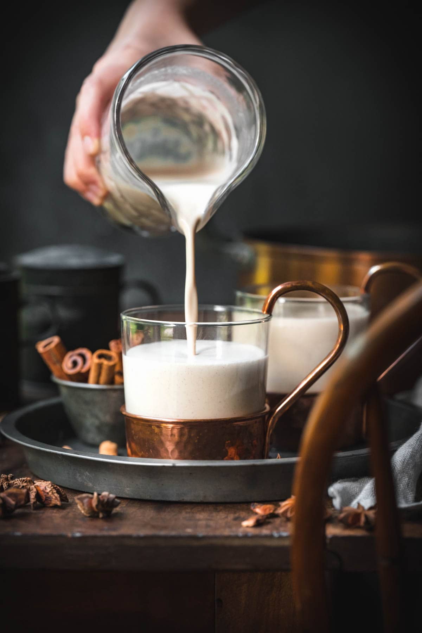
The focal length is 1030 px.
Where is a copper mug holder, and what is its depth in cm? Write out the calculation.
Pixel: (230, 429)
Edges: (129, 455), (348, 319)
Size in the image = sqrt((348 - 129)^2 + (455 - 319)^2) = 258 px
Actual size ≈ 13.8 cm
Distance from the camera = focal length * actual size / size in the image = 1030 * 13.8 / 258 = 55.1 cm
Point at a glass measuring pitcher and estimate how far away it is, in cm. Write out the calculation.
Pixel: (178, 133)
Edges: (113, 221), (232, 61)
Size in the image = sqrt((232 - 113)^2 + (221 - 61)^2) = 199 px
Actual size ≈ 12.5 cm
Distance from the camera = focal length * actual size / size in the image = 1030 * 12.5 / 199 = 64.7 cm
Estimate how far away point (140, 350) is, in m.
0.56
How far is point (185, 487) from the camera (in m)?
0.53
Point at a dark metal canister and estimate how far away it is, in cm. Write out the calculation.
Pixel: (68, 300)
Edges: (28, 385), (94, 247)
Size in the image = sqrt((94 - 28)^2 + (385 - 247)^2) = 153 px
Actual size ≈ 11.5 cm
Distance from the camera = focal length * actual size / size in the image = 1030 * 11.5 / 153 = 77.4 cm
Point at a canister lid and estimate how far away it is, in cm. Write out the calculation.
Pixel: (69, 257)
Edges: (16, 259), (123, 257)
Size in the image = sqrt((123 - 16)^2 + (259 - 257)^2) = 107 px
Actual size ≈ 8.4 cm
Distance from the camera = focal length * actual size / size in the image = 1030 * 8.4 / 107 = 80.9 cm
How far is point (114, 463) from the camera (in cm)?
53.2
